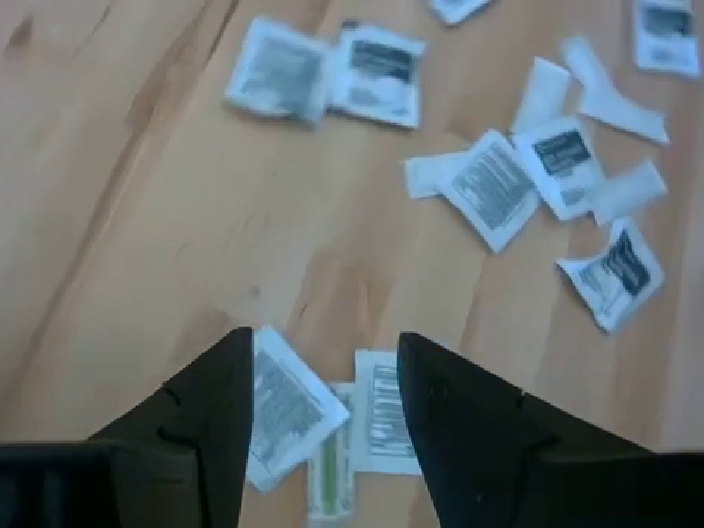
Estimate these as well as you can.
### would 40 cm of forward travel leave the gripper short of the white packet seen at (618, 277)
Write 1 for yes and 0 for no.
0

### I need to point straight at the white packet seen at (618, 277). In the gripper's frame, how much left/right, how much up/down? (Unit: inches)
You'd move 6.9 in to the right and 1.6 in down.

